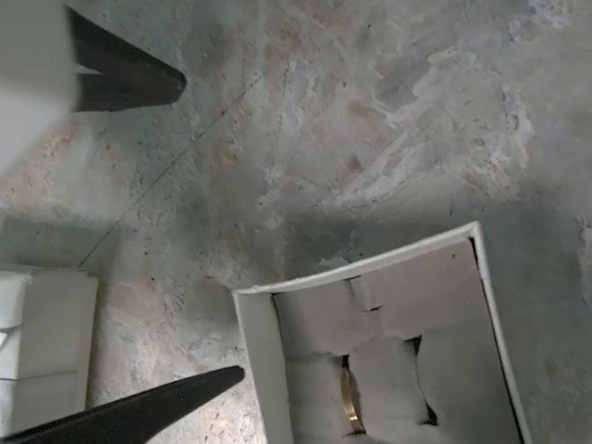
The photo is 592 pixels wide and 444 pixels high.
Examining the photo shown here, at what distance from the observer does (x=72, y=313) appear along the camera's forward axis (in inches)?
7.48

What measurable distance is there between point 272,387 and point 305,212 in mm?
60

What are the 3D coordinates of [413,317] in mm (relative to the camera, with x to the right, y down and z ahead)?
(34, 26, 133)

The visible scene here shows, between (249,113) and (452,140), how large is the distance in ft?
0.251

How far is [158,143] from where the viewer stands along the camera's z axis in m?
0.202

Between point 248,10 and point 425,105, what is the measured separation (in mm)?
79

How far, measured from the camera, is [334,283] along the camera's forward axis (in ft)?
0.469

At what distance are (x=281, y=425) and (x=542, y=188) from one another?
0.104 m

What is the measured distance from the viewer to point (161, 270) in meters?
0.195

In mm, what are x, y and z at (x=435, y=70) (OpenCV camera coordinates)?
(47, -47, 160)

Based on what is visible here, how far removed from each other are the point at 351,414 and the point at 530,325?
60 mm

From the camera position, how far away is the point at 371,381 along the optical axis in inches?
5.38

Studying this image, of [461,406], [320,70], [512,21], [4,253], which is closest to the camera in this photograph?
[461,406]

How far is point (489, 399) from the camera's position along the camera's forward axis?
0.118 metres

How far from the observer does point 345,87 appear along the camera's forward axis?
0.563ft

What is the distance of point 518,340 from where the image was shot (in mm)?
140

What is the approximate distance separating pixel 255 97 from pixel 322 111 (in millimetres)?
29

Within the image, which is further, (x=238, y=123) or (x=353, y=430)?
(x=238, y=123)

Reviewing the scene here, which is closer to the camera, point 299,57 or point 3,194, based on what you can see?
point 299,57

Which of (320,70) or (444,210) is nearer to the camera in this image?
(444,210)

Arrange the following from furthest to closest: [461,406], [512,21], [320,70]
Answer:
1. [320,70]
2. [512,21]
3. [461,406]

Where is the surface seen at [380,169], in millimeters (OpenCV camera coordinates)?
(30, -16, 163)

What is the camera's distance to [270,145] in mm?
181
